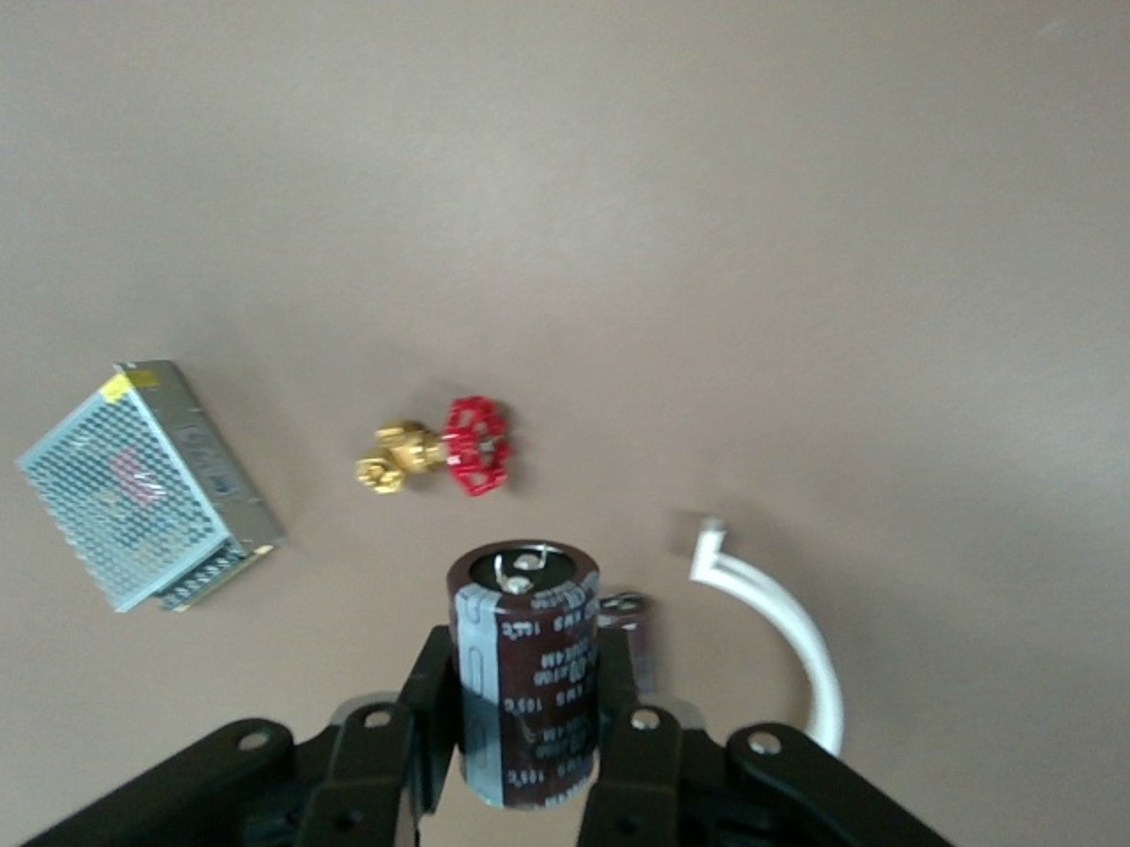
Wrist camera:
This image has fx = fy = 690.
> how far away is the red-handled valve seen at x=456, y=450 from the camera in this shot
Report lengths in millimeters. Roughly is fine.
About 329 millimetres
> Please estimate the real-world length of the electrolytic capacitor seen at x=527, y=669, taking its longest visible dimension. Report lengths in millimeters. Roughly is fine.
About 53 millimetres
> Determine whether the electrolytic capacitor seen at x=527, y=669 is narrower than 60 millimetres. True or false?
True
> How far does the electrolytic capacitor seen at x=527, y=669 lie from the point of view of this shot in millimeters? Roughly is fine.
About 126 millimetres
